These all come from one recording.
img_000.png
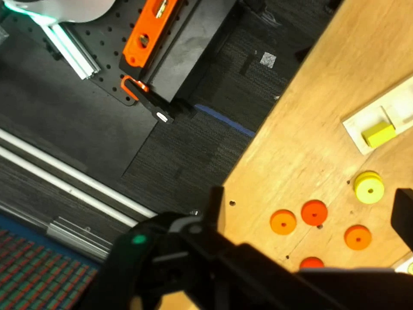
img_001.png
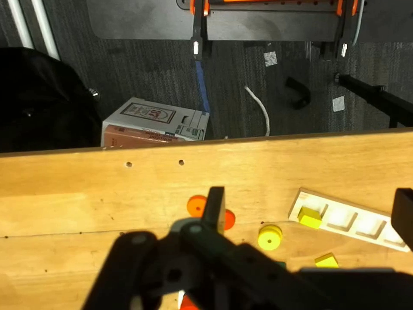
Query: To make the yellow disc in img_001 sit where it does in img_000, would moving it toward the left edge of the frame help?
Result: No.
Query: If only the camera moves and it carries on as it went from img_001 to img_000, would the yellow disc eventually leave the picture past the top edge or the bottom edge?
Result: The top edge.
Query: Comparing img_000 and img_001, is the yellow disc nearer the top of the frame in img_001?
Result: No.
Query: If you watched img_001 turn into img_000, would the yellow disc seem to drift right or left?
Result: Right.
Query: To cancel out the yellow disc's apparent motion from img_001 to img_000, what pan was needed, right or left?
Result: Right.
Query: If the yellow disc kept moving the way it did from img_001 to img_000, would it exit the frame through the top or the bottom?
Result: The top.
